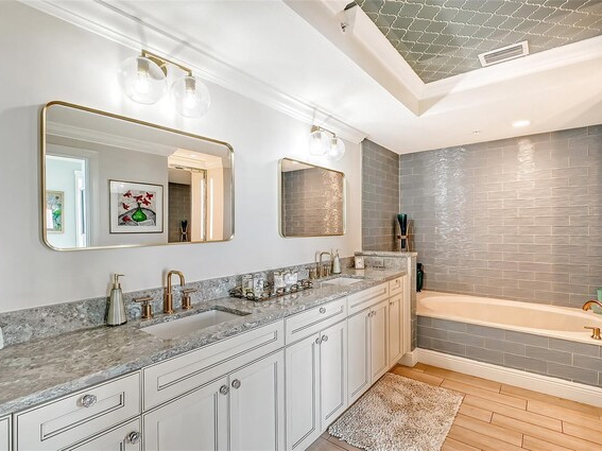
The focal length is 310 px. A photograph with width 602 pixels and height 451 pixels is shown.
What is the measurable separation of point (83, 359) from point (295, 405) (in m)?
1.16

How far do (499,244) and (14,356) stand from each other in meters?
4.16

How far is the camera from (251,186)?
223 cm

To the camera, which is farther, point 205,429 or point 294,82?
point 294,82

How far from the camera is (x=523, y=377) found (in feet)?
8.89

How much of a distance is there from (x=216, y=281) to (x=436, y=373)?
2.39 metres

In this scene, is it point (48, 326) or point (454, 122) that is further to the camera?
point (454, 122)

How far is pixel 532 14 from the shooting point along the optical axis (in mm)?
1808

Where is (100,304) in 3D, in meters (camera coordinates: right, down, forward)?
(-0.93, 0.37, 1.47)

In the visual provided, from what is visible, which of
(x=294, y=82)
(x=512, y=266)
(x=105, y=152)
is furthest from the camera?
(x=512, y=266)

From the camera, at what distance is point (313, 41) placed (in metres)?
1.67

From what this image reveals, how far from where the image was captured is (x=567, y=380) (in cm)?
254

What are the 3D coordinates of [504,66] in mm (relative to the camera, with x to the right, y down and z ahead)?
(1580, -1231, 2344)

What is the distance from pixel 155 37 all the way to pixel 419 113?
219cm

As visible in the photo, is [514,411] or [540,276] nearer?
[514,411]

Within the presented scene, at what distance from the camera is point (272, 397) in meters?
1.64

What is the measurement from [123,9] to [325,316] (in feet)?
6.40

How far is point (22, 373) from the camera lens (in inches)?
39.6

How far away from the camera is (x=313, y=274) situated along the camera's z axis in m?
2.74

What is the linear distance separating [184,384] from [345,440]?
134 centimetres

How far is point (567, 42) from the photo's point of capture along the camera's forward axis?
2065mm

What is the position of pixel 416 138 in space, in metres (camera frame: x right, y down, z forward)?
(1.32, -0.98, 3.46)

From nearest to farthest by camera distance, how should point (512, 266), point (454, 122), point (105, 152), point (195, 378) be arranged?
point (195, 378), point (105, 152), point (454, 122), point (512, 266)
